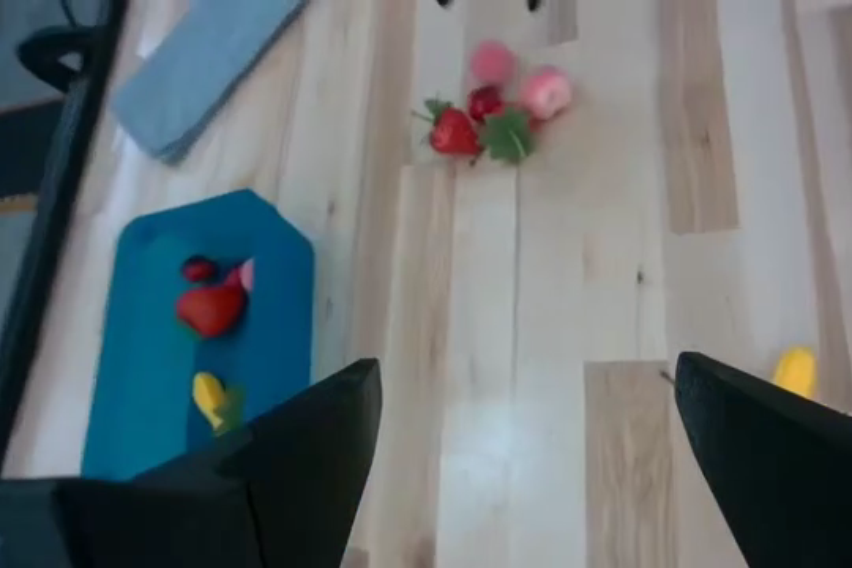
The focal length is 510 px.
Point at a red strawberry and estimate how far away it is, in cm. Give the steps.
Pixel: (209, 306)
Edges: (211, 287), (211, 336)
Span in the image = 336 - 287 = 49 px
Physical span ≈ 3.6 cm
Depth = focal length × physical span / span in the image = 510 × 3.6 / 49 = 37.5 cm
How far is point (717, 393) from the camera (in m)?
0.089
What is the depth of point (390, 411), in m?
0.332
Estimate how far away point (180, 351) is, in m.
0.386
